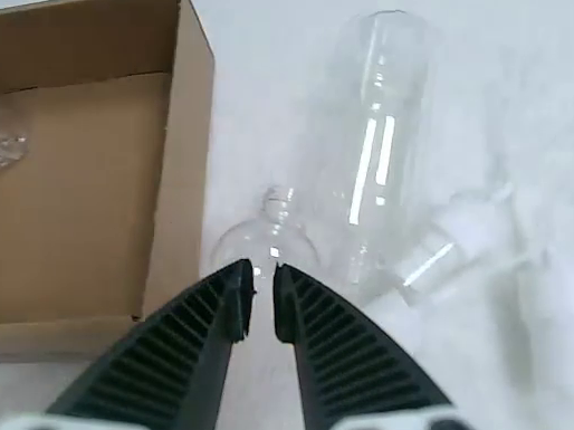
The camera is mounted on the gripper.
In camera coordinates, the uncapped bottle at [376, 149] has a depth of 0.240 meters.
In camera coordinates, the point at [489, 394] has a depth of 0.184 meters.
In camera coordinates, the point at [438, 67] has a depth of 0.257 meters.
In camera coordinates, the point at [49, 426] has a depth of 0.075 meters.
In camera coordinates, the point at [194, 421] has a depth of 0.094 meters.
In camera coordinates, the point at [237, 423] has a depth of 0.196 meters.
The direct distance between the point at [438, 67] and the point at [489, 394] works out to 0.158 meters.
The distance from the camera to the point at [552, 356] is 0.186 meters.
